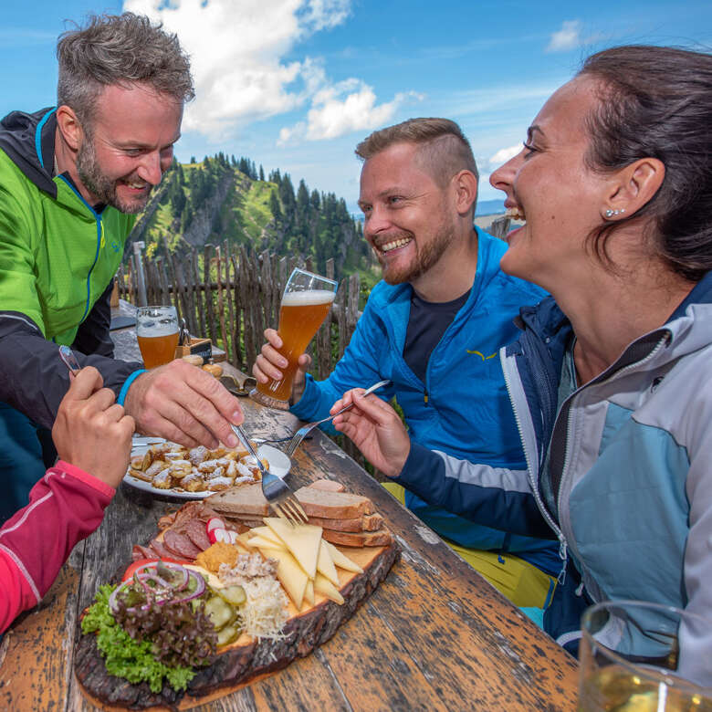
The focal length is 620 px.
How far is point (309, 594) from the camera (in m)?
0.475
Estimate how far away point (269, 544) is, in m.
0.519
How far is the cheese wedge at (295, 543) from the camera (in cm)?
51.8
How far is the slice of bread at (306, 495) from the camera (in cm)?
57.9
